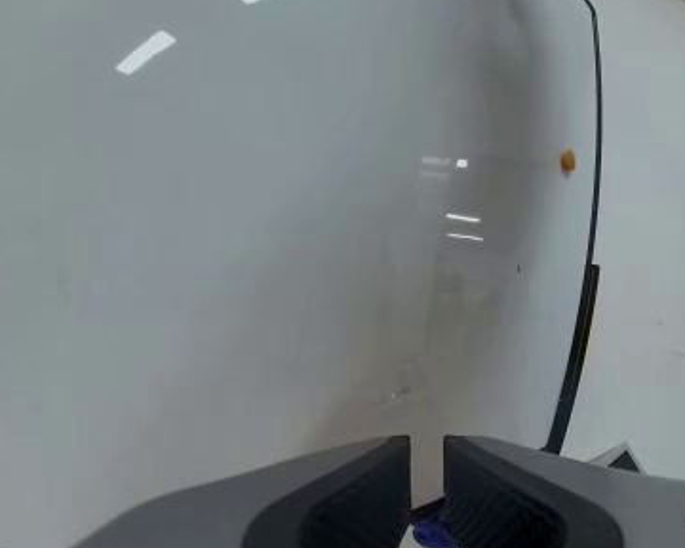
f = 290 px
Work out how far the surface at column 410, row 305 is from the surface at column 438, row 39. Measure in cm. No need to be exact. About 24 centimeters apart.
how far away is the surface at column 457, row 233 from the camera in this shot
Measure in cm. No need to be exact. It's about 24 centimeters away.
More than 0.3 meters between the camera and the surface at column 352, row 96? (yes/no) no
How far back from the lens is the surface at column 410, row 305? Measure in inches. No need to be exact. The camera is 9 inches from the surface at column 410, row 305.
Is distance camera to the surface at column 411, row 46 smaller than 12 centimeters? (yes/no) no
